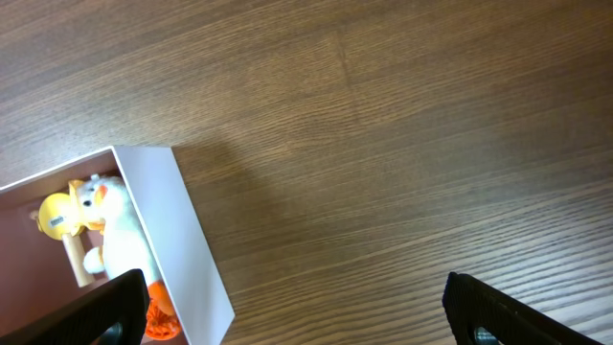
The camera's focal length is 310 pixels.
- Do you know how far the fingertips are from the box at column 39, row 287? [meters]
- 0.381 meters
